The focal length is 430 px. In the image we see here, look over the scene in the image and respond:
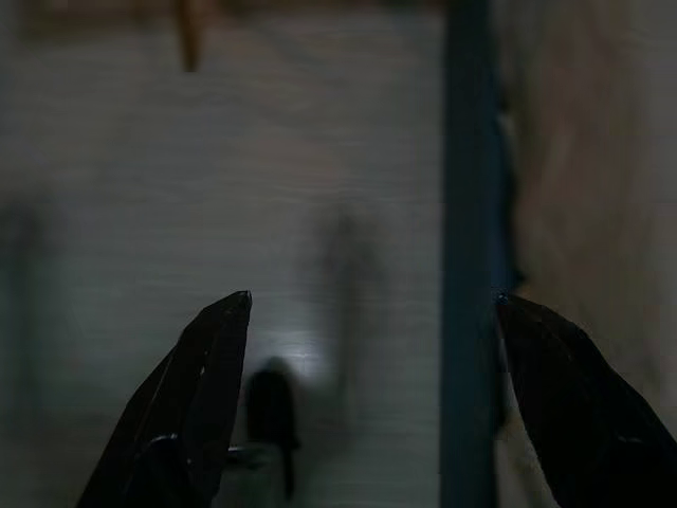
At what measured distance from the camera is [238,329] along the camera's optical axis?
0.323 feet

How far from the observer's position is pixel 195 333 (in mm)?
90

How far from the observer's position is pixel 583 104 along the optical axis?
34.4 cm

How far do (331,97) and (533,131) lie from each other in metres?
0.475

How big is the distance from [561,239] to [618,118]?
0.112m

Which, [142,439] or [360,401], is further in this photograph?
[360,401]

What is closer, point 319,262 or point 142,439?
point 142,439

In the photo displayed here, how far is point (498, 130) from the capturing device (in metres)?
0.499

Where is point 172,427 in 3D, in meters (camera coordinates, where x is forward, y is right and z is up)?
(0.069, -0.027, -0.028)

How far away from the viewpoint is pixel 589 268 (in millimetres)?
344

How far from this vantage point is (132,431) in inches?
2.71

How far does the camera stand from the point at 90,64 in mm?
824

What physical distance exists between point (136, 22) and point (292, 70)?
31.8cm

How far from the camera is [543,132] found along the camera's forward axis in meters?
0.398

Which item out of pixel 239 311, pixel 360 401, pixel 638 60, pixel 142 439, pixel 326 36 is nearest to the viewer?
pixel 142 439

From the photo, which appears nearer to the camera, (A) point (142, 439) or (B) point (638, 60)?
(A) point (142, 439)

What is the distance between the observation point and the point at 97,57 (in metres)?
0.825

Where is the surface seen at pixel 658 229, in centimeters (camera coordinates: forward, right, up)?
(27.8, 20.7, 1.4)

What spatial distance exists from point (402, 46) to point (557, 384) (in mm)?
855

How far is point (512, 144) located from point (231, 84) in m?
0.559

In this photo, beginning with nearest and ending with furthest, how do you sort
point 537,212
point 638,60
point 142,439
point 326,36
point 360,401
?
point 142,439 → point 638,60 → point 537,212 → point 360,401 → point 326,36

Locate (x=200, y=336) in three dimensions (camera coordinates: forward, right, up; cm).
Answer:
(8.8, -2.8, -1.8)

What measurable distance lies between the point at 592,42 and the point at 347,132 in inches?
19.58
